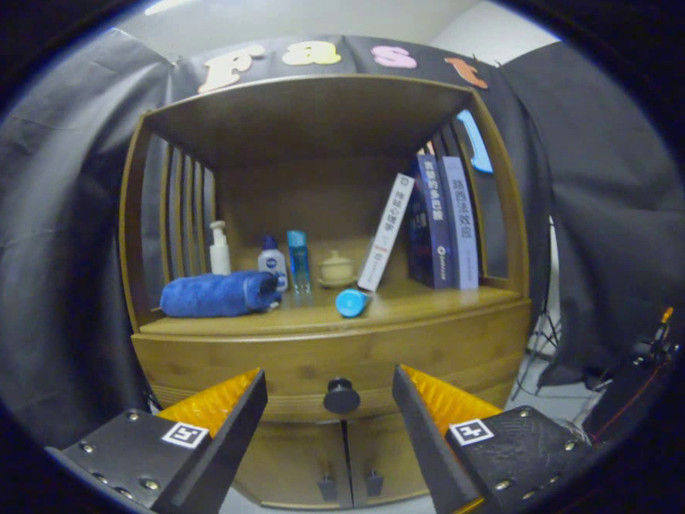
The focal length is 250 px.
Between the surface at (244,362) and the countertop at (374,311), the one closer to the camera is the surface at (244,362).
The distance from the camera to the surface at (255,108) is 13.3 inches.
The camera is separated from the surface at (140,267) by 11.0 inches.
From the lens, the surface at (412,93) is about 12.9 inches away.
